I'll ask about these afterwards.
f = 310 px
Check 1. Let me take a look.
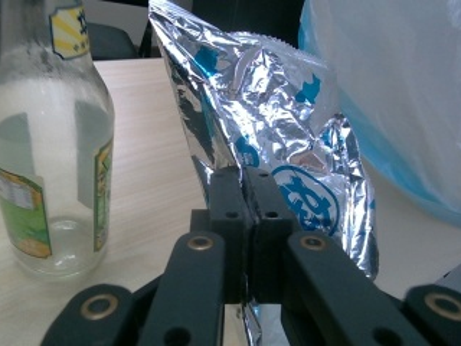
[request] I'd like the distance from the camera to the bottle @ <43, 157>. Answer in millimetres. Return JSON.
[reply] {"value_mm": 139}
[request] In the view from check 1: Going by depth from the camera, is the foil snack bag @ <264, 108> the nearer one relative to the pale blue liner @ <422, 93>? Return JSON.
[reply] {"value": true}
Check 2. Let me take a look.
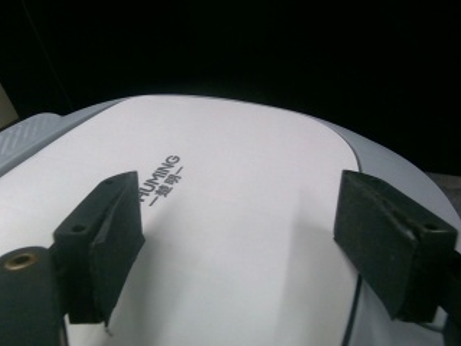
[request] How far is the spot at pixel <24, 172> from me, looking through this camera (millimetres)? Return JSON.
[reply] {"value_mm": 143}
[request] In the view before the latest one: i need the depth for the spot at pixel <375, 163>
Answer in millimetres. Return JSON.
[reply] {"value_mm": 207}
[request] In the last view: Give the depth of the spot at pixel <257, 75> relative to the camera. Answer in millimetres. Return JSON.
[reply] {"value_mm": 1170}
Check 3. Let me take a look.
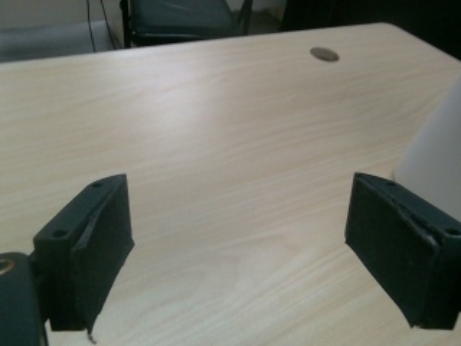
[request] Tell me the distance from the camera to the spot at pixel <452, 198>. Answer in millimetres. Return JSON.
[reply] {"value_mm": 274}
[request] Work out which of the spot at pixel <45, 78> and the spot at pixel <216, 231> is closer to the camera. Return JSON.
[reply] {"value": "spot at pixel <216, 231>"}
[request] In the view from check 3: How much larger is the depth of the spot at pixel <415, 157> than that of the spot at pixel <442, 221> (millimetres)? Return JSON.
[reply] {"value_mm": 233}
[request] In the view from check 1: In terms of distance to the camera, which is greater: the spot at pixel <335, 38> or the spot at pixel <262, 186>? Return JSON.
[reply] {"value": "spot at pixel <335, 38>"}
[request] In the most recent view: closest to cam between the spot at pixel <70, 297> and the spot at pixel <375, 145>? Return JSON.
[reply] {"value": "spot at pixel <70, 297>"}
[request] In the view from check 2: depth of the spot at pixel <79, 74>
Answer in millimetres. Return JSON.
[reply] {"value_mm": 1416}
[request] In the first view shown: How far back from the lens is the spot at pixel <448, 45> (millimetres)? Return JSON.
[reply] {"value_mm": 152}
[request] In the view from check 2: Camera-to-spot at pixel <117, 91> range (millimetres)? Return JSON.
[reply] {"value_mm": 1422}
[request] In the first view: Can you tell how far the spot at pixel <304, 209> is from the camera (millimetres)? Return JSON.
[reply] {"value_mm": 118}
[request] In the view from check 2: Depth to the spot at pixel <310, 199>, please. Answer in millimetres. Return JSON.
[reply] {"value_mm": 147}
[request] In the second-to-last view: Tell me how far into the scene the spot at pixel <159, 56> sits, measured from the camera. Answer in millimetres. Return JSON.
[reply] {"value_mm": 1253}
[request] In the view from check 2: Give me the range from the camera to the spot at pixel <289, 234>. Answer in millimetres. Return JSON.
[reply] {"value_mm": 133}
